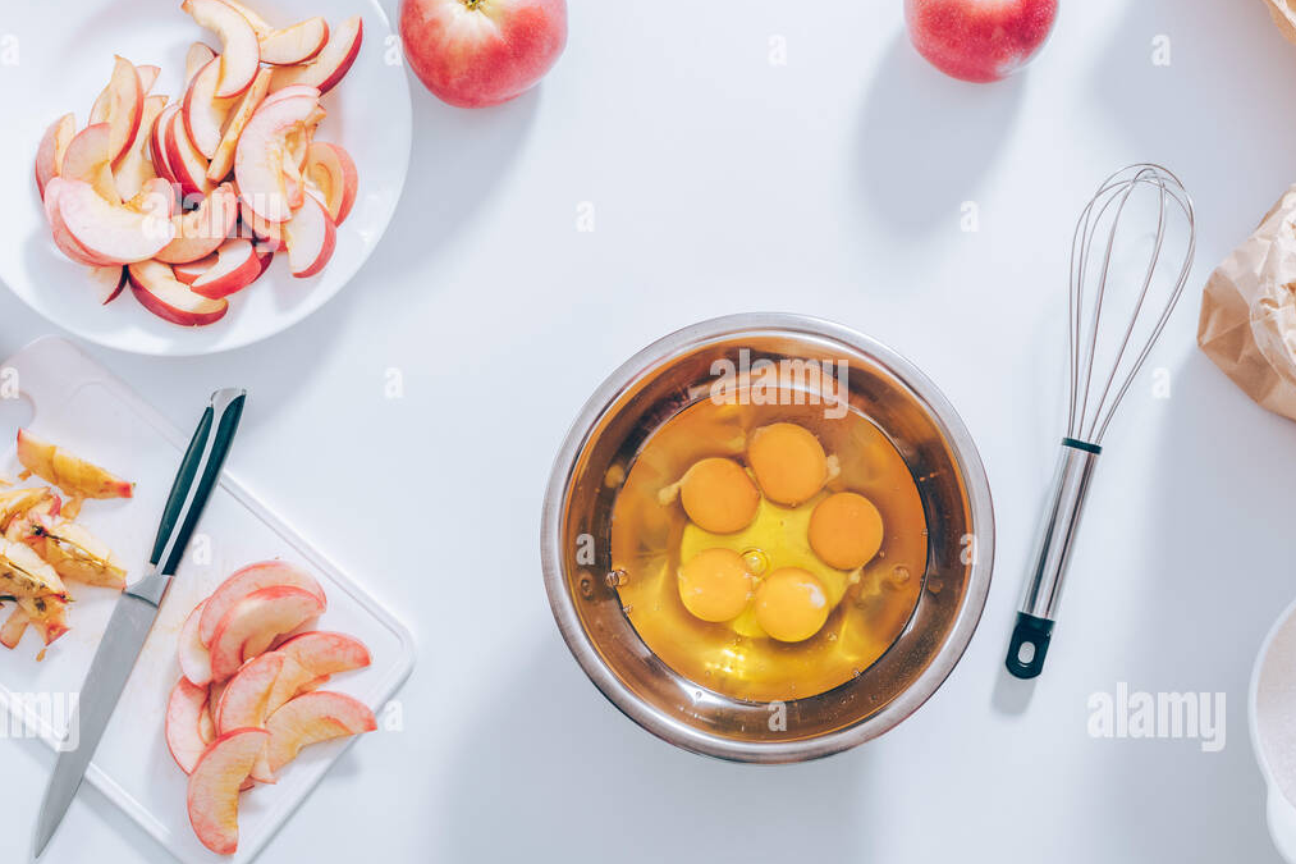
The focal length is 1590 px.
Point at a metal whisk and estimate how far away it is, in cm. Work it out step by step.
Position in the image: (1111, 374)
Endpoints: (1021, 673), (1155, 164)
Span in pixels = √((1155 − 1021)² + (673 − 164)²) = 526 px
Physical span ≈ 26.2 cm
Depth = focal length × physical span ÷ span in pixels = 1590 × 26.2 ÷ 526 = 79.2 cm
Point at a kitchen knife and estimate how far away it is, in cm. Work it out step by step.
Position in the image: (141, 606)
Endpoints: (35, 855), (234, 389)
Span in pixels = √((234 − 35)² + (855 − 389)²) = 507 px
Physical span ≈ 24.5 cm
Depth = focal length × physical span ÷ span in pixels = 1590 × 24.5 ÷ 507 = 76.8 cm
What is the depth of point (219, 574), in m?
0.787
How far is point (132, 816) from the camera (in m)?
0.779
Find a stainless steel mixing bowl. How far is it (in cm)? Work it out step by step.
Position in the image: (603, 603)
Endpoints: (544, 528), (989, 557)
Span in pixels = √((989 − 544)² + (557 − 528)²) = 446 px
Physical span ≈ 19.5 cm
Depth = focal length × physical span ÷ span in pixels = 1590 × 19.5 ÷ 446 = 69.5 cm
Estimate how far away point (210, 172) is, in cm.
75.9
